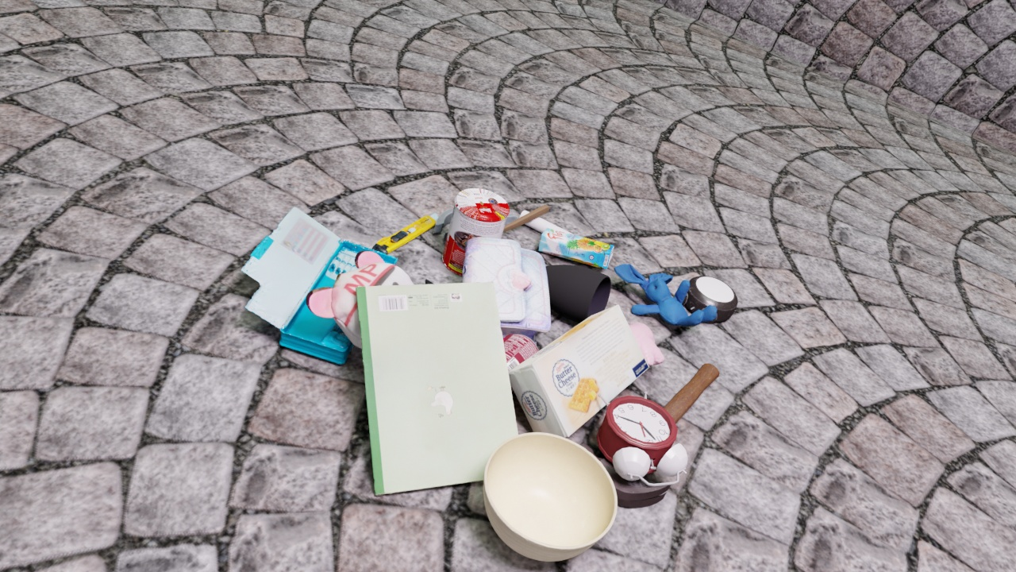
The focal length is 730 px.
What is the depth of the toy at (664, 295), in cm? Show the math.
Edge pixels: (615, 267), (716, 316)
Actual size ≈ 18.5 cm
Size in the image = sqrt((716 - 615)^2 + (316 - 267)^2) = 112 px
Distance = focal length * actual size / size in the image = 730 * 18.5 / 112 = 120.6 cm
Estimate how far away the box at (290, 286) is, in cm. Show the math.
Edge pixels: (292, 208), (342, 364)
Actual size ≈ 23.0 cm
Size in the image = sqrt((342 - 292)^2 + (364 - 208)^2) = 164 px
Distance = focal length * actual size / size in the image = 730 * 23.0 / 164 = 102.4 cm
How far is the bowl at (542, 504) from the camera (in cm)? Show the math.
Edge pixels: (484, 497), (617, 497)
Actual size ≈ 14.9 cm
Size in the image = 617 - 484 = 133 px
Distance = focal length * actual size / size in the image = 730 * 14.9 / 133 = 81.8 cm
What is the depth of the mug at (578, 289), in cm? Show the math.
Edge pixels: (549, 291), (610, 291)
Actual size ≈ 9.6 cm
Size in the image = 610 - 549 = 61 px
Distance = focal length * actual size / size in the image = 730 * 9.6 / 61 = 114.9 cm
